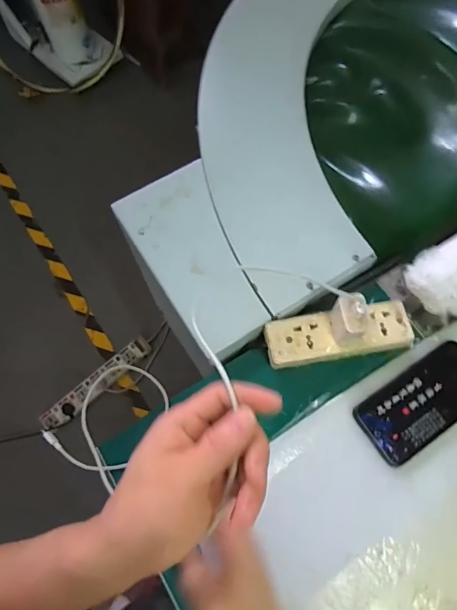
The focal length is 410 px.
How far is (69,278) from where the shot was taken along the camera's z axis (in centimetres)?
137.4

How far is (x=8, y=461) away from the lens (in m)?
1.172

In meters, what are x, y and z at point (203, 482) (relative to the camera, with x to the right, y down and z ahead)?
(-0.015, 0.107, 0.247)

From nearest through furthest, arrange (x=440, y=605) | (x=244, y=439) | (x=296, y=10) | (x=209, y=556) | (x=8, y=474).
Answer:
(x=244, y=439) → (x=209, y=556) → (x=440, y=605) → (x=296, y=10) → (x=8, y=474)

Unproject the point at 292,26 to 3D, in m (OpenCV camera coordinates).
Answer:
(0.103, -0.447, 0.659)

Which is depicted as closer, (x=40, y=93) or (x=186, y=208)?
(x=186, y=208)

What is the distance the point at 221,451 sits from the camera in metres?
0.249

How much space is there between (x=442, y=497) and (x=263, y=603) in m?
0.227

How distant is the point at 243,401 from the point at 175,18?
156.5cm

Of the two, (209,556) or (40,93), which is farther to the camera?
(40,93)

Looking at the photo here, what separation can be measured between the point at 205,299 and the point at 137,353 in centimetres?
81.5

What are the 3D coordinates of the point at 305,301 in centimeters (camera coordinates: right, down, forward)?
(9.2, -0.5, 49.3)

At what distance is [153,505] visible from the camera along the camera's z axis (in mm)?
240

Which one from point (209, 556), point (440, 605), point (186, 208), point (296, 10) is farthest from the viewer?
point (296, 10)

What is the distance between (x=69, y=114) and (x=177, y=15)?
0.556 meters

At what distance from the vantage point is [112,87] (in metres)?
1.681

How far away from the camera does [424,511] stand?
43.0 cm

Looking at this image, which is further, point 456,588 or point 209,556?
point 456,588

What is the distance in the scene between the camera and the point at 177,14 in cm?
140.5

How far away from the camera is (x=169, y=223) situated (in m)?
0.532

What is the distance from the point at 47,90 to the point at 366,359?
60.56 inches

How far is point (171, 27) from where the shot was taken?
1.428 m

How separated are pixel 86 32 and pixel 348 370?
5.230 ft
